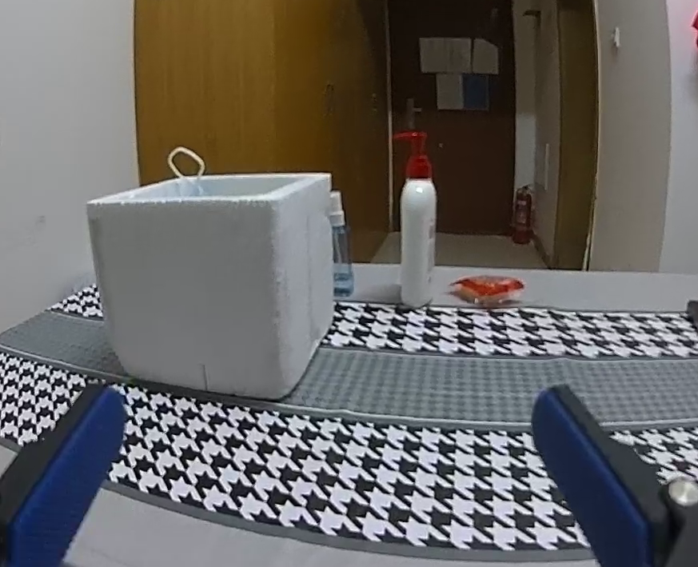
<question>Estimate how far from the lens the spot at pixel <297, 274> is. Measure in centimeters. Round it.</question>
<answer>I'd estimate 39 cm.</answer>
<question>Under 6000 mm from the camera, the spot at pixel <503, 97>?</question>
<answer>yep</answer>
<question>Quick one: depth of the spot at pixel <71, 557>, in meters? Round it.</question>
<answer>Roughly 0.21 m from the viewpoint.</answer>
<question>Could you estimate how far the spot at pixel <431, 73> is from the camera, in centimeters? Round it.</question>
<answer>Looks like 371 cm.</answer>
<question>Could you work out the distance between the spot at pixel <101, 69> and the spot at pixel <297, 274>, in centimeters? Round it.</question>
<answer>Just about 151 cm.</answer>
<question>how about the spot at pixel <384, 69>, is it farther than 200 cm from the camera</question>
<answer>yep</answer>
